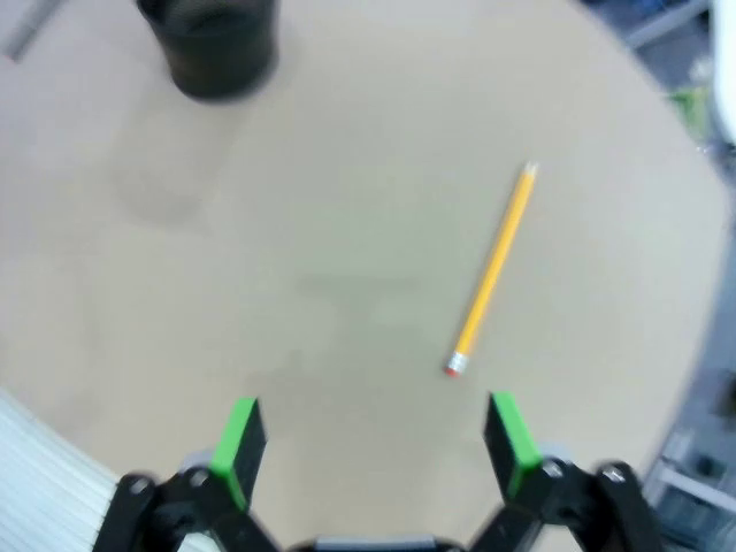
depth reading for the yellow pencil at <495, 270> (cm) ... 30.8
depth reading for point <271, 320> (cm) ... 28.0
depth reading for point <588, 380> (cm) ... 34.1
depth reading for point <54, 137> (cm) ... 23.3
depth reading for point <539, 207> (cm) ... 32.2
